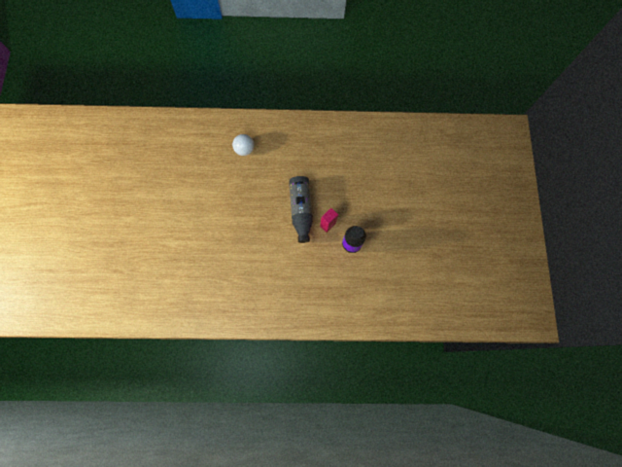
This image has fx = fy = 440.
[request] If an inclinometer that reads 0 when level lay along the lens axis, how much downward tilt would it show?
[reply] ~74 deg
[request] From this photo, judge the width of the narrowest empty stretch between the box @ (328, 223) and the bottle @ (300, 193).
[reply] ~0.8 in
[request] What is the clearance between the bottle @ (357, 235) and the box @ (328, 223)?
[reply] ~1.5 in
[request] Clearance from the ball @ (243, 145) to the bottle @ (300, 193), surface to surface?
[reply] ~5.1 in
